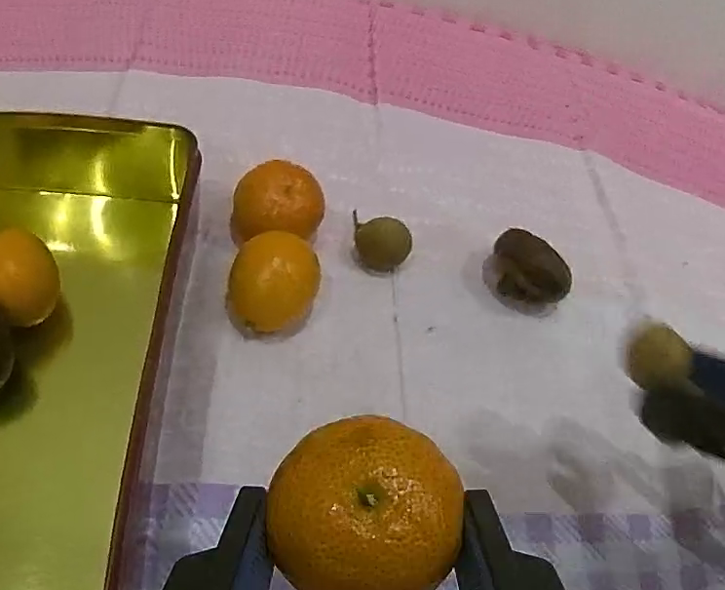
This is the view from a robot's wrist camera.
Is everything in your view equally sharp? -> No, the small round item and the dark gripper at the right edge are blurry.
what is distance between the tangerine at (366, 513) and the dark brown fruit at (532, 264) -> 19.9 cm
How far is it from the spot at pixel (553, 468) over to the pink mat at (456, 48)? -> 32.3 cm
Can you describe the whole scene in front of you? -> I am holding an orange citrus fruit between my gripper's fingers above a table covered with a white cloth that has a pink band. Other fruits lie on the cloth, including two small orange ones, a small round greenish-brown one and a dark brown one. A shiny gold-coloured tray with more fruit in it is on the left, and a second dark gripper holding a small round item is on the right.
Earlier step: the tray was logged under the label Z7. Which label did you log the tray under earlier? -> The tray was logged under the label Z7.
